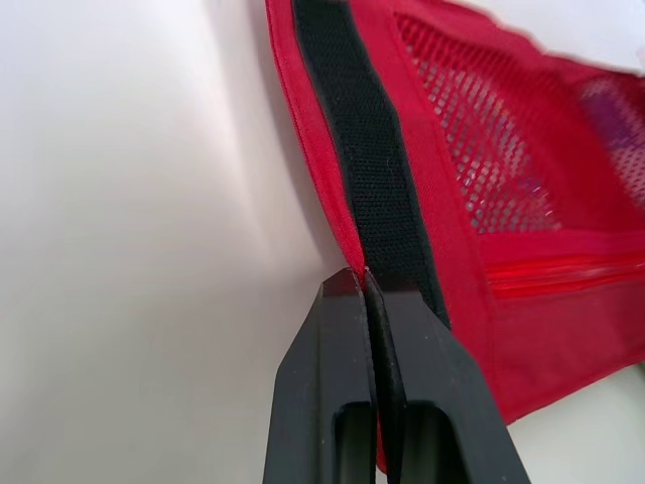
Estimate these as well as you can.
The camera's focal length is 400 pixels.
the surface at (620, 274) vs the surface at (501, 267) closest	The surface at (501, 267).
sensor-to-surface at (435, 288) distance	10.5 centimeters.
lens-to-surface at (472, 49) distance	16.6 centimeters.
